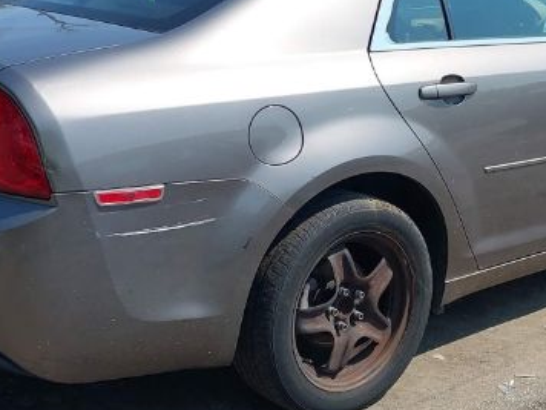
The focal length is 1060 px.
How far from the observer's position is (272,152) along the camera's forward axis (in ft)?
10.6

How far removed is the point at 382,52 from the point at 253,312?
977 mm

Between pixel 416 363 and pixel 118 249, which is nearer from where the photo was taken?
pixel 118 249

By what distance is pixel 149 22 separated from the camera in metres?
3.45

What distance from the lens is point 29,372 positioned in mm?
3127

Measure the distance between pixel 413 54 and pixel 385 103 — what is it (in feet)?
0.84

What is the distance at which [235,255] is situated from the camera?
10.5ft

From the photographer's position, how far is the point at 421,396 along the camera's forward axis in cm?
383

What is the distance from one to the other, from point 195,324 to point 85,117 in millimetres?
710

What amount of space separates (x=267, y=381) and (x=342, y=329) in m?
0.33

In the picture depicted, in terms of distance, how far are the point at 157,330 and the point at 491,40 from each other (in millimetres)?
1665

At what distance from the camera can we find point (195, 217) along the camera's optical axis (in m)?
3.12

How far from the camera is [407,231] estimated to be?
141 inches

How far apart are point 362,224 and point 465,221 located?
0.52 meters

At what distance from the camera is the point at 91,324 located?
3071 mm

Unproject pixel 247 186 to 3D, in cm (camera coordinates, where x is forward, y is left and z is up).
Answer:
(318, 7, 6)

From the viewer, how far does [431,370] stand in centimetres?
404

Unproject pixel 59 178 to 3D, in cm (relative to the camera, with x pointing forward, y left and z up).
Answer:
(294, 58, 7)

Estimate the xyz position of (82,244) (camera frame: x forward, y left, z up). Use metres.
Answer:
(2.99, 0.53, -0.11)

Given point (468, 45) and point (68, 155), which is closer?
point (68, 155)

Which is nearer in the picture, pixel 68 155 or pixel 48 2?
pixel 68 155
